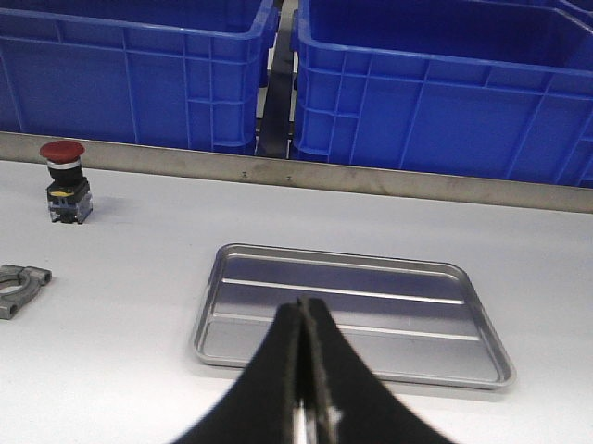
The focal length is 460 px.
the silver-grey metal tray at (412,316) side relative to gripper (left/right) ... Right.
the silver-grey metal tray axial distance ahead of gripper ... 23.5 cm.
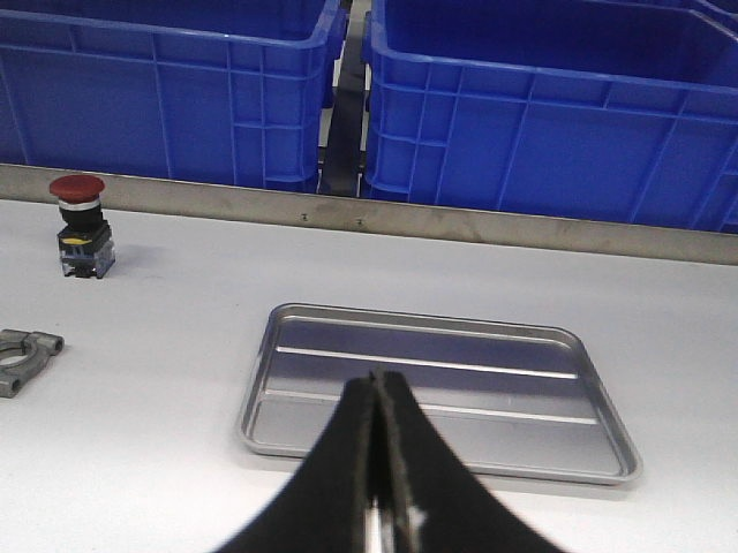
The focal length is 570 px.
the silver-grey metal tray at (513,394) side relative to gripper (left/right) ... Right.
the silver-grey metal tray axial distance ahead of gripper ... 23.5 cm.
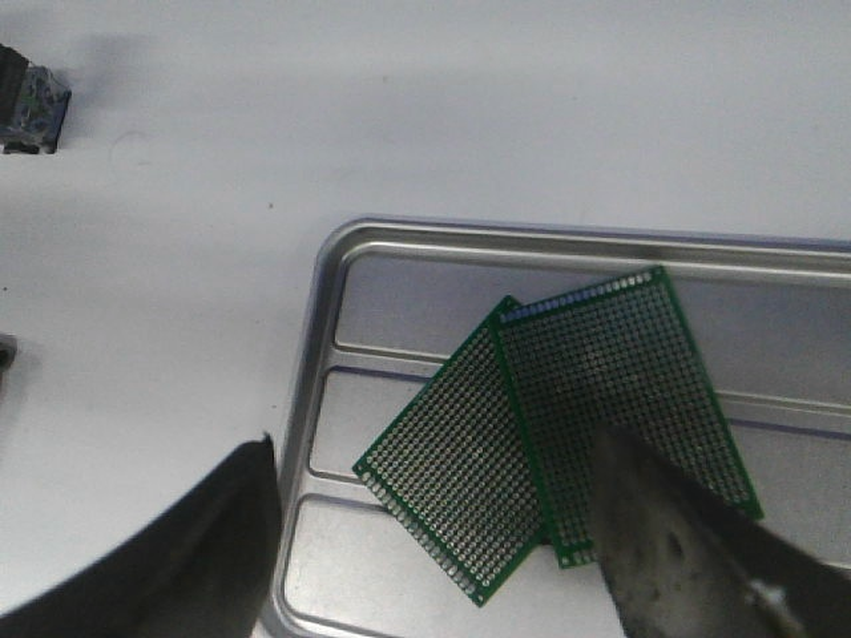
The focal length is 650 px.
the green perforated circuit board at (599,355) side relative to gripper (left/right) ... Right.
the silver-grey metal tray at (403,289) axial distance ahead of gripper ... 12.7 cm.
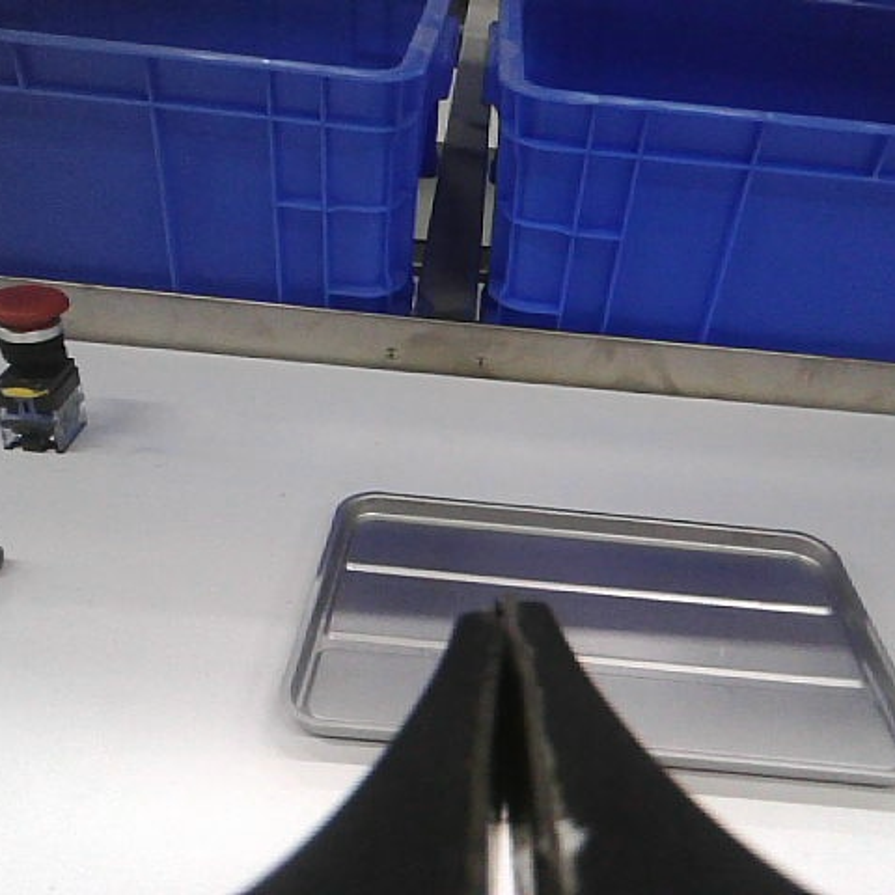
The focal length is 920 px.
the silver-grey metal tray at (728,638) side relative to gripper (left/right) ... Right.
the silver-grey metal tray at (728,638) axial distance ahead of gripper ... 23.6 cm.
